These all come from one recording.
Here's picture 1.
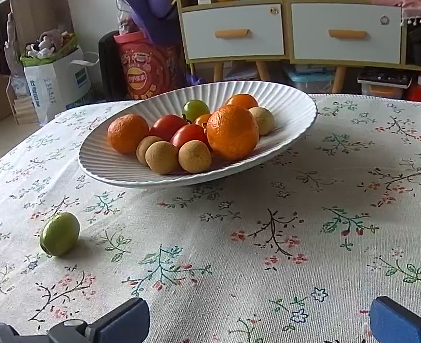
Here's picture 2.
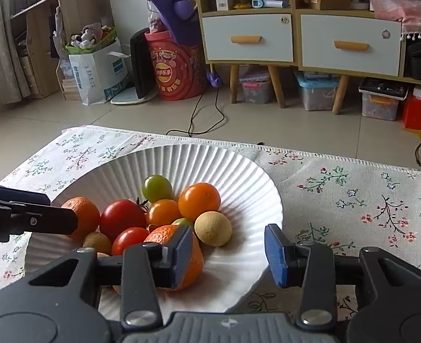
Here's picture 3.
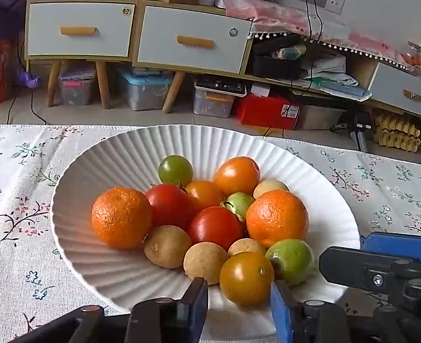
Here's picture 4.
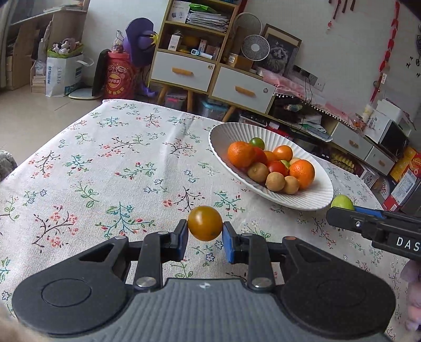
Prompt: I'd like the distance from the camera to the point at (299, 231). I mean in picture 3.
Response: 20.0 cm.

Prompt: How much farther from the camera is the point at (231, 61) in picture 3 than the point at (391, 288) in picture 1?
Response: 93.9 cm.

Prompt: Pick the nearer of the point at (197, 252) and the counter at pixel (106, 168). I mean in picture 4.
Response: The point at (197, 252).

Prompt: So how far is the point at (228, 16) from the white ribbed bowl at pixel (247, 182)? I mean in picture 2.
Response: 96.1 cm.

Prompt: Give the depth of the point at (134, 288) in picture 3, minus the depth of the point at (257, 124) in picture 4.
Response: -104.1 cm.

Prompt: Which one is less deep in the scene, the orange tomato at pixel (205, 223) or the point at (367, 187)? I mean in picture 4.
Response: The orange tomato at pixel (205, 223).

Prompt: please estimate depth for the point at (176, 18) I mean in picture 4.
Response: 83.9 cm.

